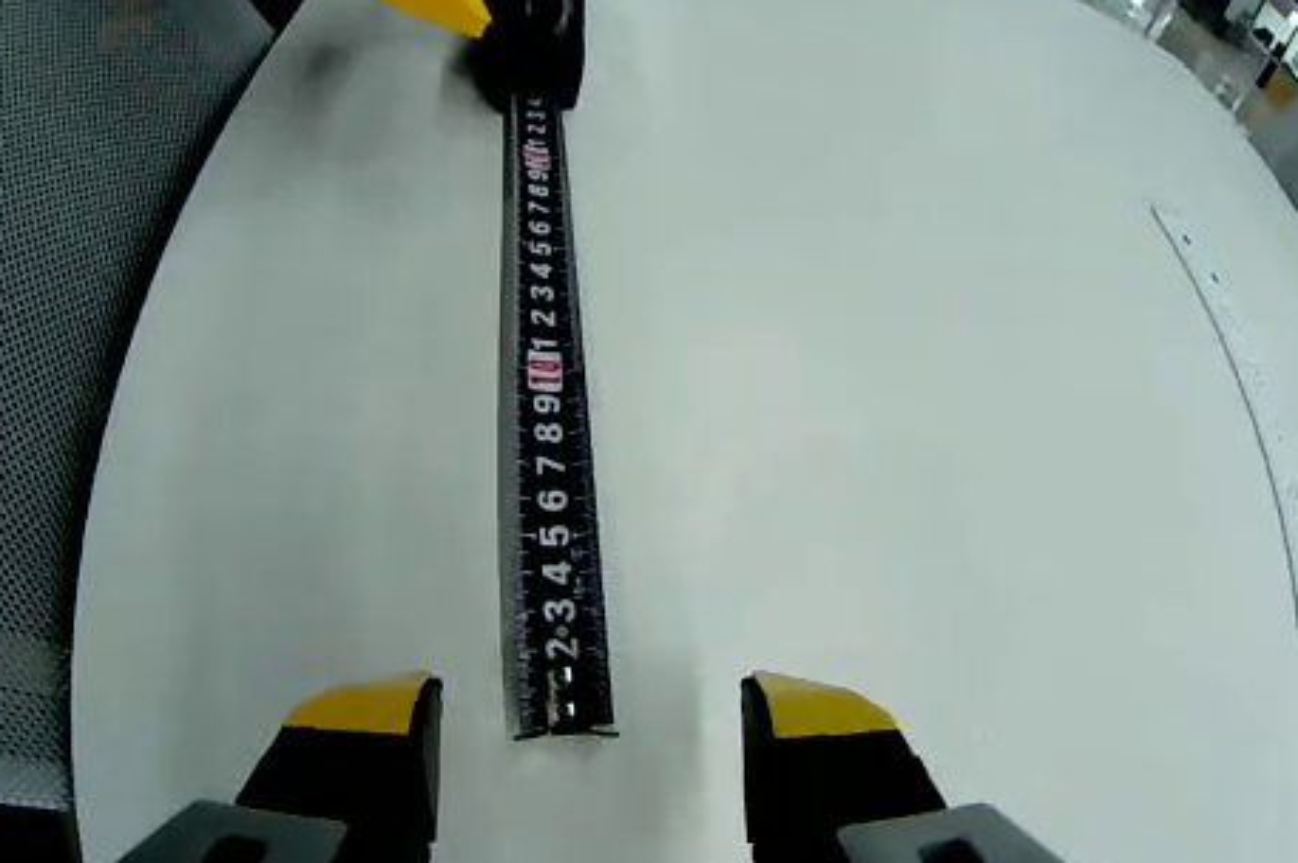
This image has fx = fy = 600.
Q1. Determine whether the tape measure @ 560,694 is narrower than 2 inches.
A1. yes

